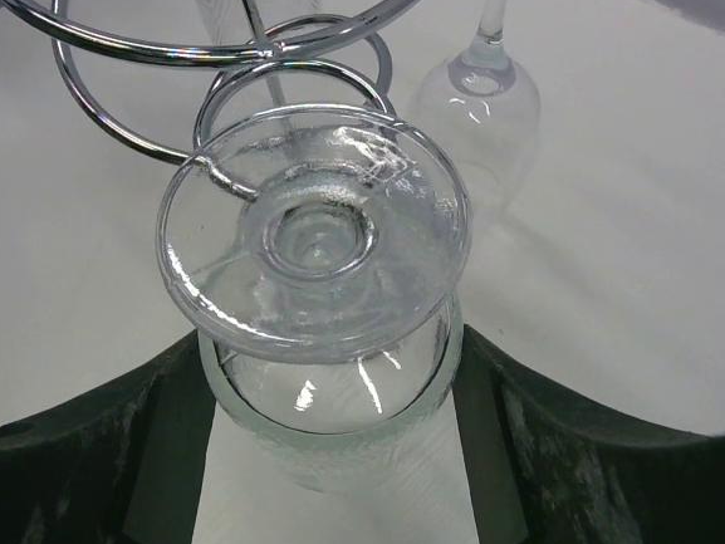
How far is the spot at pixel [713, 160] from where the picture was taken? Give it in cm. 37.1 centimetres from the camera.
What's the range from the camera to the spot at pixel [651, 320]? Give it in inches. Somewhere near 12.4 inches.
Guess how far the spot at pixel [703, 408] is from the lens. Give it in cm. I'd say 28.7 centimetres.
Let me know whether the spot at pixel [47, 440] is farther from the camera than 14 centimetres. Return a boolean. False
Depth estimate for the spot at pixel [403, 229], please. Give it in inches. It's roughly 3.6 inches from the lens.
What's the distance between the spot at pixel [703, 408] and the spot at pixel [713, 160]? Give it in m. They're about 0.196 metres apart.
